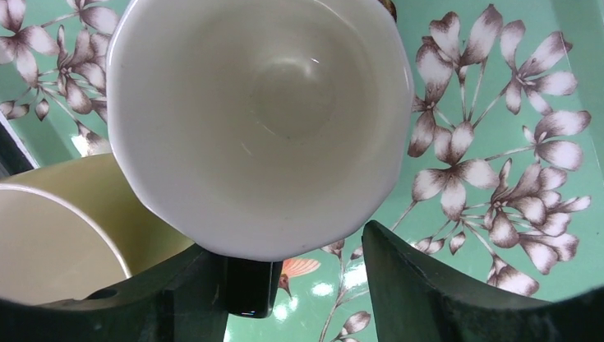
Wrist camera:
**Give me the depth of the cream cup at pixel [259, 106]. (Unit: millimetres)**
The depth is 114 millimetres.

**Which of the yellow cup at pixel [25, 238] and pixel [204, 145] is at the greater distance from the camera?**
The more distant is the yellow cup at pixel [25, 238].

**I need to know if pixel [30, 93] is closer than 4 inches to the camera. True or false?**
False

